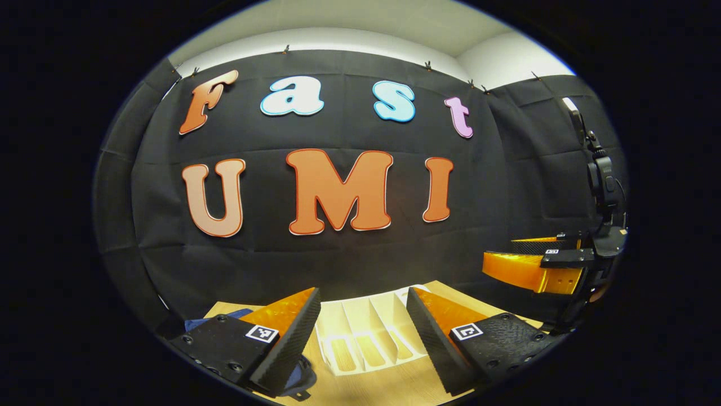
[INFO] spatial distance the surface at column 322, row 281 to the surface at column 431, row 120: 960 millimetres
[INFO] lens-to-surface at column 334, row 84 distance: 576 millimetres
[INFO] pixel of the black booth wall: column 338, row 265
